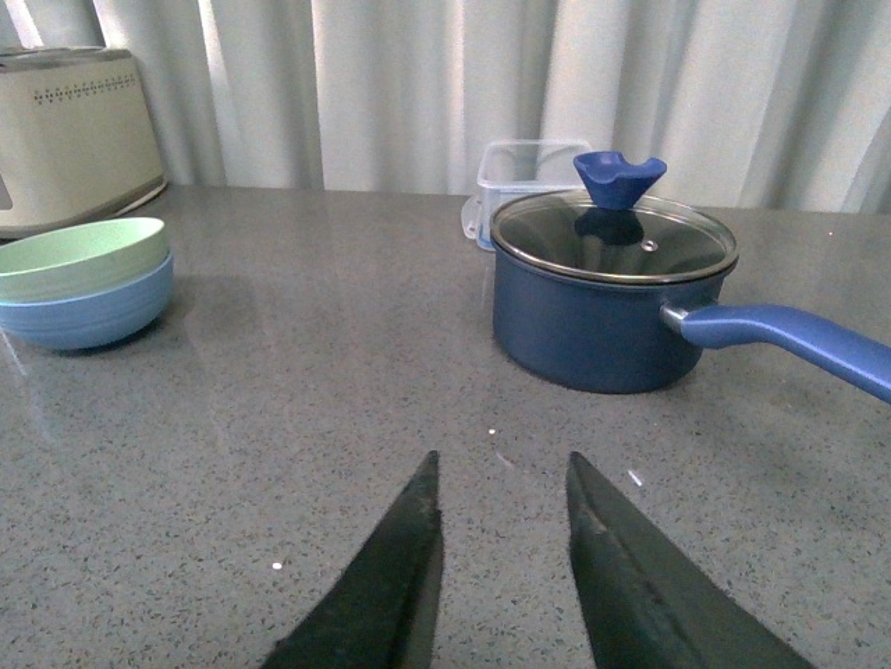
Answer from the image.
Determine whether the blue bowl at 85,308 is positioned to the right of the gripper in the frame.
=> no
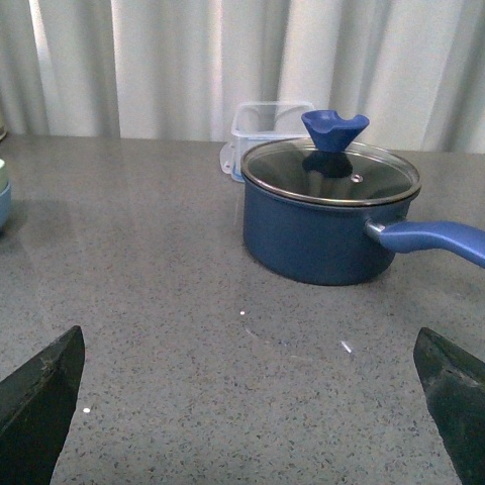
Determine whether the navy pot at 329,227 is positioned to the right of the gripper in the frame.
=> yes
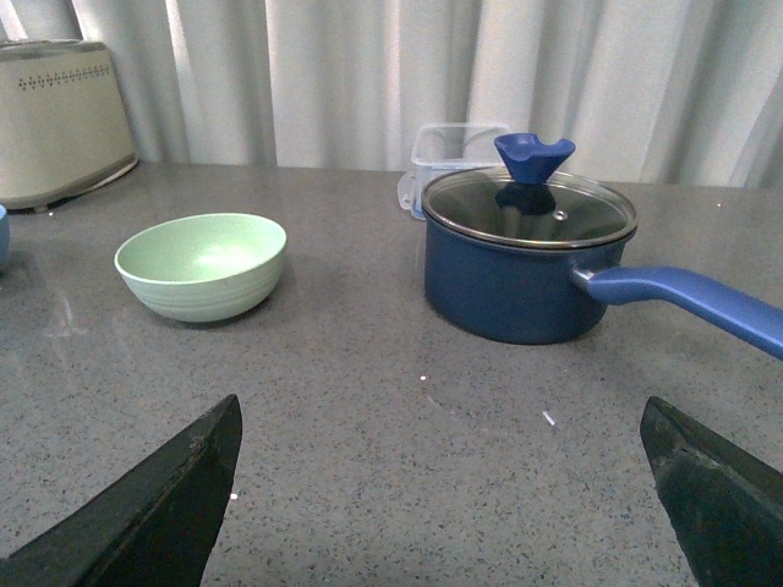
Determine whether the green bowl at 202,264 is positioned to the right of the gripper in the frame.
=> no
